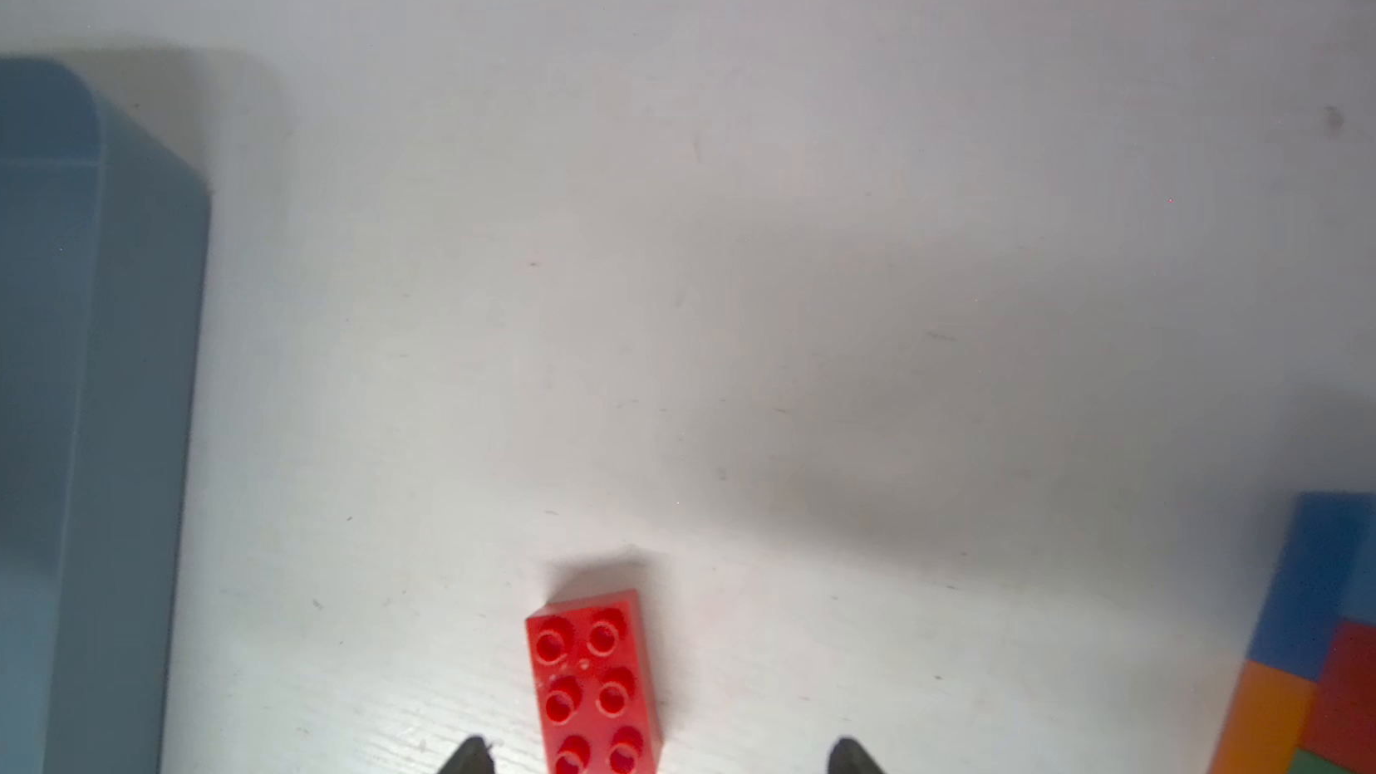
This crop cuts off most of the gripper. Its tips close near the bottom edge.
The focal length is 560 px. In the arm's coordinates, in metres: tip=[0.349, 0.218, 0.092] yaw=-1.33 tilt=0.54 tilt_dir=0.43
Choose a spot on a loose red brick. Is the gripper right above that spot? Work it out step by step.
Loose red brick: at (595, 689)
Spot straight below the gripper: (683, 641)
Offset right in the picture ≈ -0.025 m
Offset up in the picture ≈ -0.009 m
Picture right, in the arm's axes = (cos(yaw), sin(yaw)) = (cos(-1.33), sin(-1.33)) = (0.238, -0.971)
Picture up, in the arm's axes = (-sin(yaw), cos(yaw)) = (0.971, 0.238)
Move = offset right × picture right + offset up × picture up = -0.025 × (0.238, -0.971) + (-0.009) × (0.971, 0.238) = (-0.015, 0.022) m
New position = tip + move = (0.349, 0.218) + (-0.015, 0.022) = (0.334, 0.240) m
Length of the move = √((-0.015)² + 0.022²) = 0.027 m
Lined up (within 0.02 m)? 0.027 ≥ 0.02, so no
